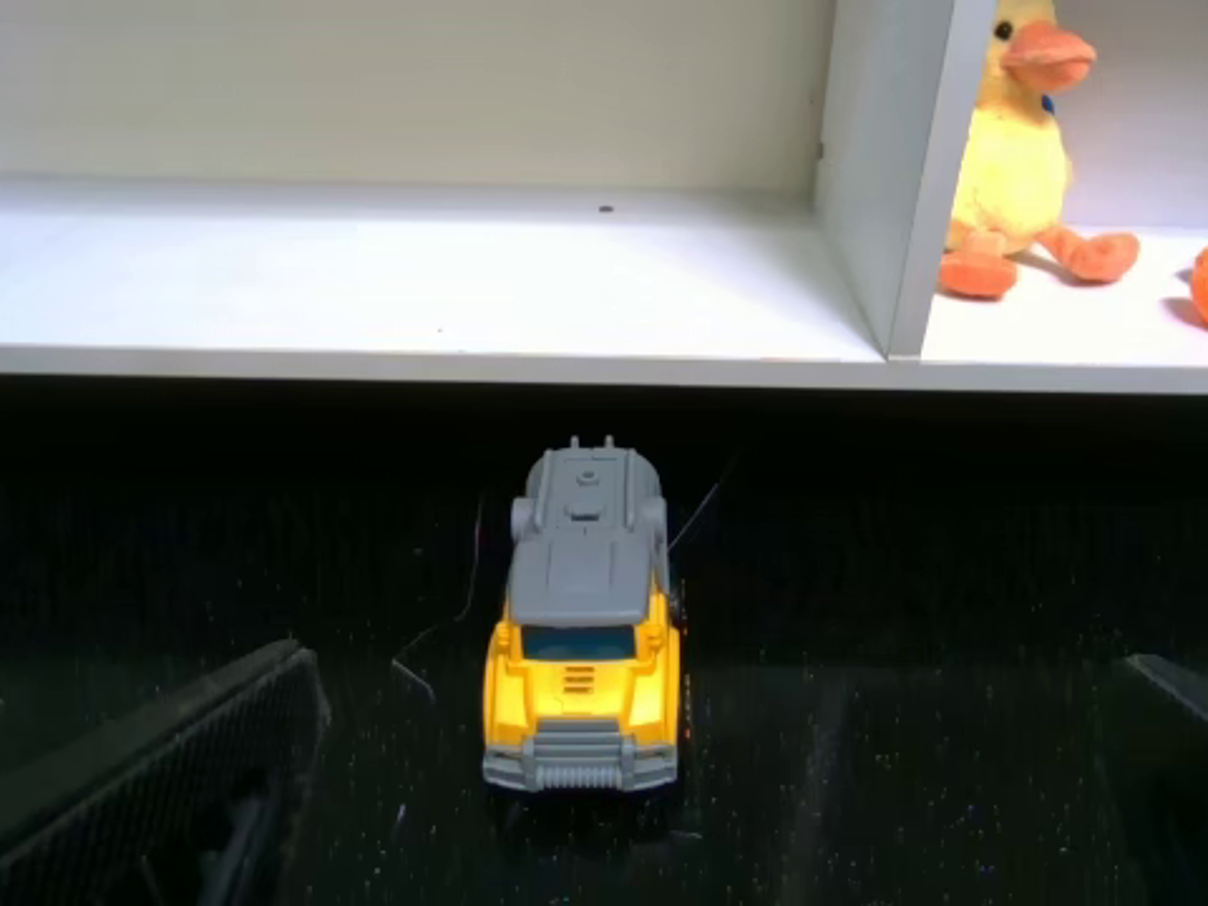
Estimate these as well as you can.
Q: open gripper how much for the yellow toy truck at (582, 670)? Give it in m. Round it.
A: 0.05 metres
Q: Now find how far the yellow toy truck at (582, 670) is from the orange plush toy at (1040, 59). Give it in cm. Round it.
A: 30 centimetres
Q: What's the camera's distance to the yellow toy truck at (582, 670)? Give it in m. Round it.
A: 0.23 metres
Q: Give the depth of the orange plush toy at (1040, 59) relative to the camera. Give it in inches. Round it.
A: 13 inches
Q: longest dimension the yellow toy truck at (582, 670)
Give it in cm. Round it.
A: 11 centimetres
